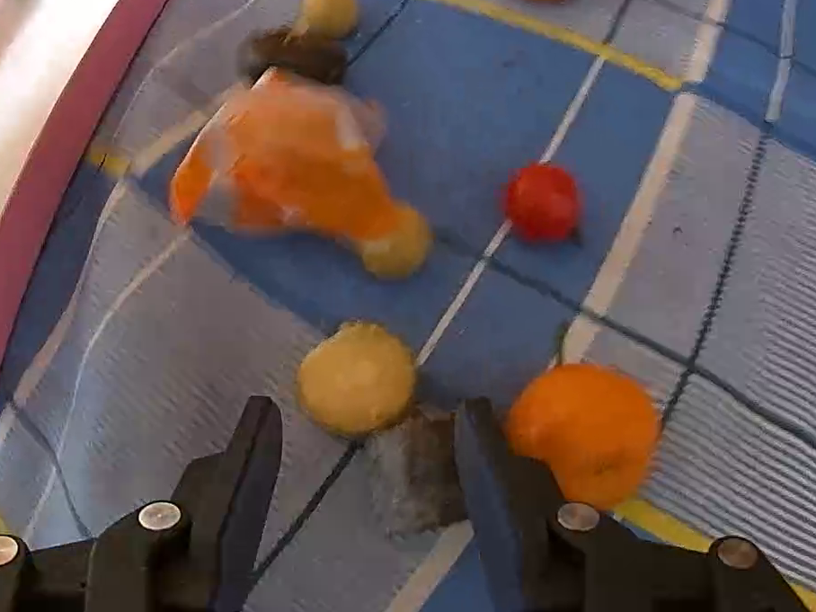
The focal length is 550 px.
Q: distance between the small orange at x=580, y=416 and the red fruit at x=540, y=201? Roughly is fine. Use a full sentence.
The small orange at x=580, y=416 and the red fruit at x=540, y=201 sit about 3 in from each other.
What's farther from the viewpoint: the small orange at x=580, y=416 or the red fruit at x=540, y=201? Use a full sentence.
Between the small orange at x=580, y=416 and the red fruit at x=540, y=201, the more distant from the lens is the red fruit.
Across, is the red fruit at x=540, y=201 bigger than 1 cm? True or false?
true
